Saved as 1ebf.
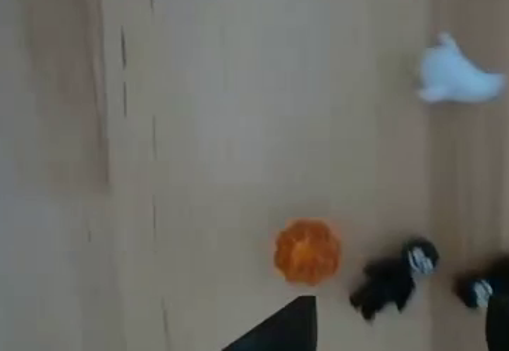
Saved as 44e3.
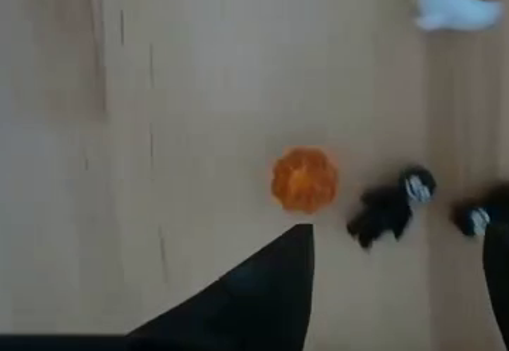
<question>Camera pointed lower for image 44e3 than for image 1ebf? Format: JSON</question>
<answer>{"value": "yes"}</answer>
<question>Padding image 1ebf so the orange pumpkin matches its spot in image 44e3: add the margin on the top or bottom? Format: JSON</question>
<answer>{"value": "bottom"}</answer>
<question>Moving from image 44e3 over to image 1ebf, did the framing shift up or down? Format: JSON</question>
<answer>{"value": "up"}</answer>
